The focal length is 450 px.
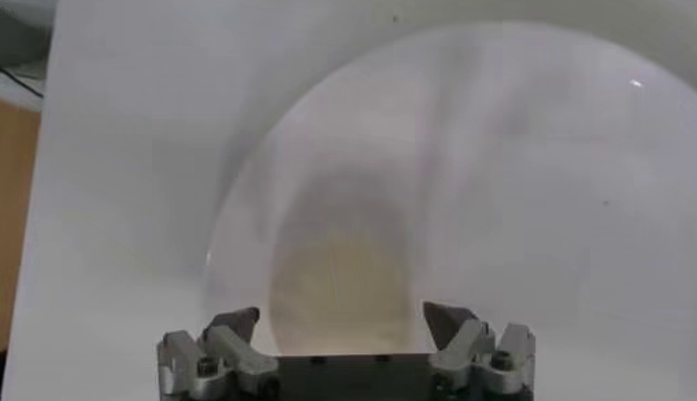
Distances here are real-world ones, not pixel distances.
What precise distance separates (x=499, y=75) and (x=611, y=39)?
7.7cm

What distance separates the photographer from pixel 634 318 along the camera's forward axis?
0.860 feet

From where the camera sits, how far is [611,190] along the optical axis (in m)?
0.26

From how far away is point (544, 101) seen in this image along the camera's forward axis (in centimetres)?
25.2

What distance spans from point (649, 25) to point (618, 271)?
14.2 cm

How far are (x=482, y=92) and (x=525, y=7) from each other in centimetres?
6.2

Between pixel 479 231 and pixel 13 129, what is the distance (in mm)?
1142

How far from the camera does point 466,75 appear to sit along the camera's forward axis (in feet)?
0.81

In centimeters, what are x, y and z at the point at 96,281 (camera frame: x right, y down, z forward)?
(-15.5, 4.9, 26.7)

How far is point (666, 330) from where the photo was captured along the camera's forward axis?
0.856ft

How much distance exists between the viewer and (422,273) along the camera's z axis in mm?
263

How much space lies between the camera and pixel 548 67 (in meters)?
0.25

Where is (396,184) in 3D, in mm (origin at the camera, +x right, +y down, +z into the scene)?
(27, -9, 259)

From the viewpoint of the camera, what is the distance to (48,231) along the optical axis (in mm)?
267

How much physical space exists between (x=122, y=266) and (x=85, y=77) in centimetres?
11.6

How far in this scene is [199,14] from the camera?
10.49 inches

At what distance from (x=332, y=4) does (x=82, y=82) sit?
0.513ft

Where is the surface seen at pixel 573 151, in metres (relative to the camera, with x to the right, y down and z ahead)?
(0.126, -0.027, 0.258)
